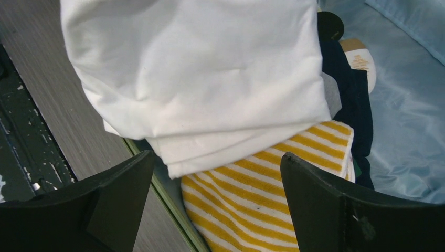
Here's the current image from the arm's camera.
Compute the lateral displacement of the yellow-striped garment at pixel (262, 194) from the center of the fingertips. Round it.
Answer:
5 centimetres to the right
Along the gripper's pointing direction, would the yellow-striped garment at pixel (262, 194) lie beyond a 1 centimetre advance? Answer yes or no.
Answer:
yes
